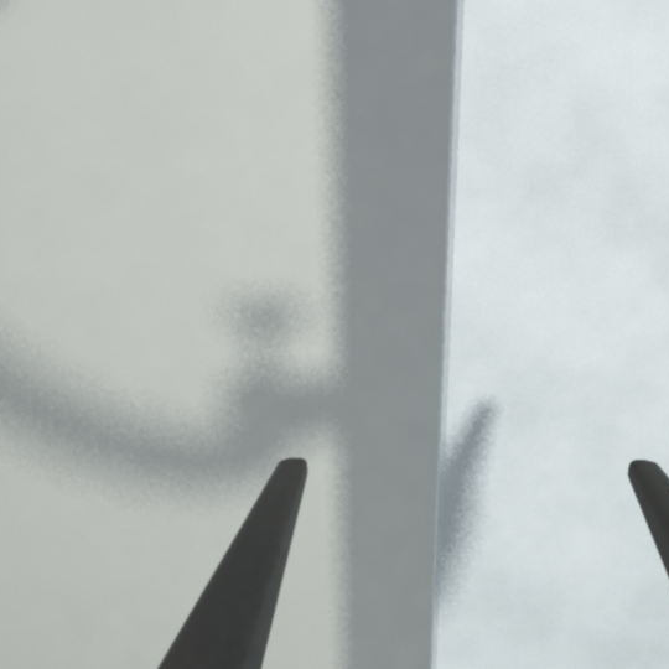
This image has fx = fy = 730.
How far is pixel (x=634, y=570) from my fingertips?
192 mm
